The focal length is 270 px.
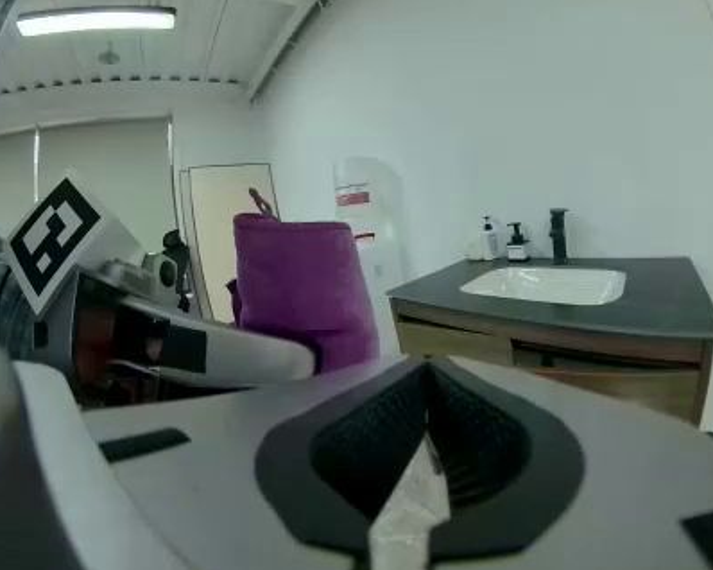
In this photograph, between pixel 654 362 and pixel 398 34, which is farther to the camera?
pixel 398 34

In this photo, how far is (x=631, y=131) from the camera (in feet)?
1.470

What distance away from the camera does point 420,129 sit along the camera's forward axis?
3.675ft

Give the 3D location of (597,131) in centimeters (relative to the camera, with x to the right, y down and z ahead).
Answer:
(74.3, -45.4, 53.3)

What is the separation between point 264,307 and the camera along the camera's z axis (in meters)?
0.137

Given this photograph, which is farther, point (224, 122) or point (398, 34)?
point (224, 122)

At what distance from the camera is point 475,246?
1.006 metres

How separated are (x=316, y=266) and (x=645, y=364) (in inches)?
23.26

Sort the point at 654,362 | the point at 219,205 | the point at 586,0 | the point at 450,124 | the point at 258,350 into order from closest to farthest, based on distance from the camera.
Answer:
the point at 258,350, the point at 654,362, the point at 586,0, the point at 450,124, the point at 219,205

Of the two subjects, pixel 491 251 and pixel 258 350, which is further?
pixel 491 251

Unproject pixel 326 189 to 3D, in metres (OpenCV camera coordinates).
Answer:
(-0.243, -0.714, 1.987)

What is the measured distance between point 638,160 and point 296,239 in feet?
3.189

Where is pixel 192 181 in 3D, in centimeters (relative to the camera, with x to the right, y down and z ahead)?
(-185.8, -103.3, 274.4)

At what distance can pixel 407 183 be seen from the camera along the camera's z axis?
1296 millimetres

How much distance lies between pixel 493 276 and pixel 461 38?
40.27 inches

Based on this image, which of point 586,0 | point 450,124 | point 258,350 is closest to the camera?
point 258,350

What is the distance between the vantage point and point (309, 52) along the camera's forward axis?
1780 mm

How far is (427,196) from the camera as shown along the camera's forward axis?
1215 mm

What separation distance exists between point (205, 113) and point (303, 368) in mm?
3903

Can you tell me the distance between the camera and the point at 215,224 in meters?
2.842

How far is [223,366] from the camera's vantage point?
0.413 ft

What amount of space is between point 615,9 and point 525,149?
598mm

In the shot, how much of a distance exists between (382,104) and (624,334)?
58.50 inches
